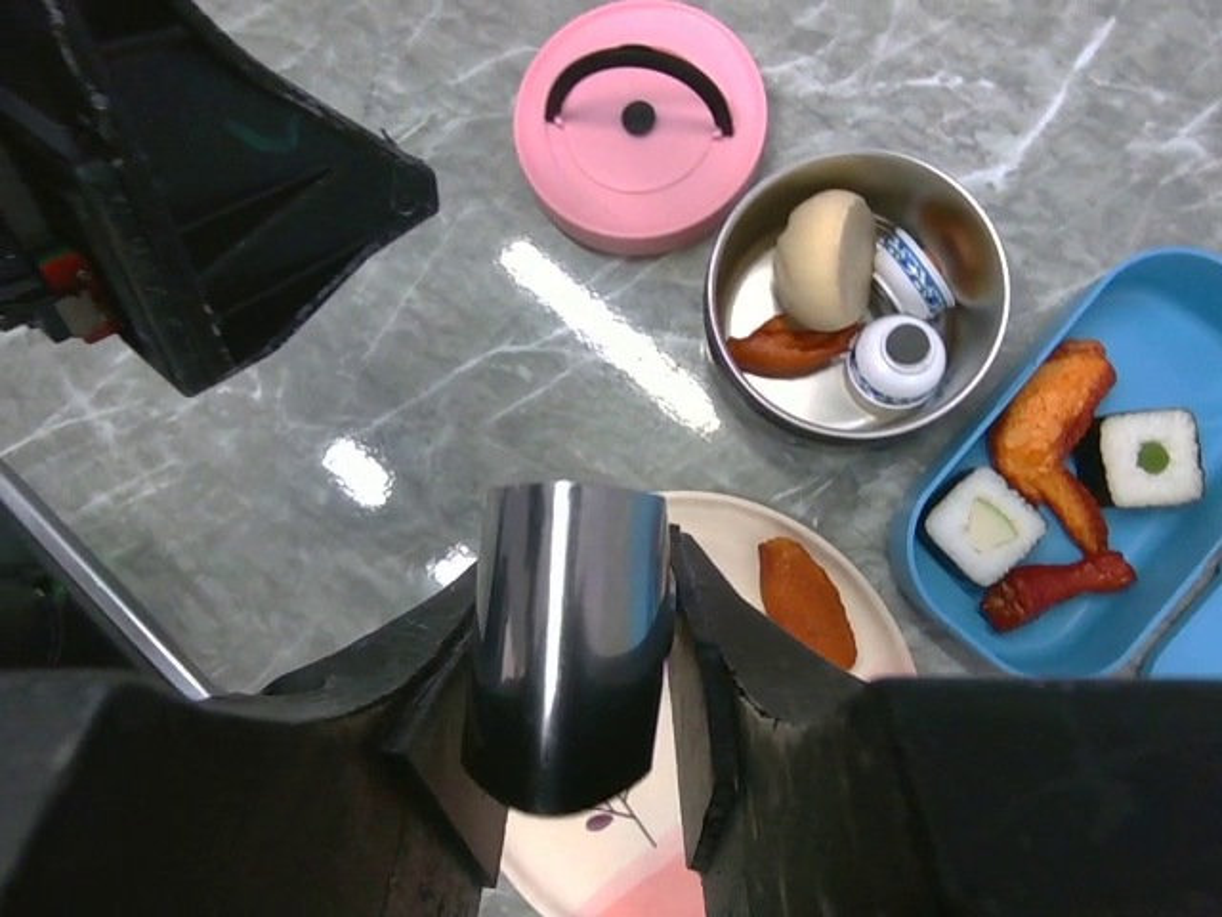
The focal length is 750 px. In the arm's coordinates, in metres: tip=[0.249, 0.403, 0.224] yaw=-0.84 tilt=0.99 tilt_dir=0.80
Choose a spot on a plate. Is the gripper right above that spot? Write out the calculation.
Plate: pixel (726, 520)
Spot straight below the gripper: (598, 547)
Offset right in the image ≈ 0.030 m
Offset up in the image ≈ 0.011 m
Image right, in the arm's axes = (cos(yaw), sin(yaw)) = (cos(-0.84), sin(-0.84)) = (0.667, -0.745)
Image up, in the arm's axes = (-sin(yaw), cos(yaw)) = (0.745, 0.667)
Move = offset right × image right + offset up × image up = 0.030 × (0.667, -0.745) + 0.011 × (0.745, 0.667) = (0.028, -0.015) m
New position = tip + move = (0.249, 0.403) + (0.028, -0.015) = (0.277, 0.388) m
Length of the move = √(0.028² + (-0.015)²) = 0.032 m
Lined up (within 0.02 m)? 0.032 ≥ 0.02, so no
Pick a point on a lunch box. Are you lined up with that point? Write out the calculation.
Lunch box: pixel (1194, 335)
Spot straight below the gripper: (598, 547)
Offset right in the image ≈ 0.241 m
Offset up in the image ≈ 0.095 m
Image right, in the arm's axes = (cos(yaw), sin(yaw)) = (cos(-0.84), sin(-0.84)) = (0.667, -0.745)
Image up, in the arm's axes = (-sin(yaw), cos(yaw)) = (0.745, 0.667)
Move = offset right × image right + offset up × image up = 0.241 × (0.667, -0.745) + 0.095 × (0.745, 0.667) = (0.232, -0.116) m
New position = tip + move = (0.249, 0.403) + (0.232, -0.116) = (0.481, 0.287) m
Length of the move = √(0.232² + (-0.116)²) = 0.259 m
Lined up (within 0.02 m)? 0.259 ≥ 0.02, so no
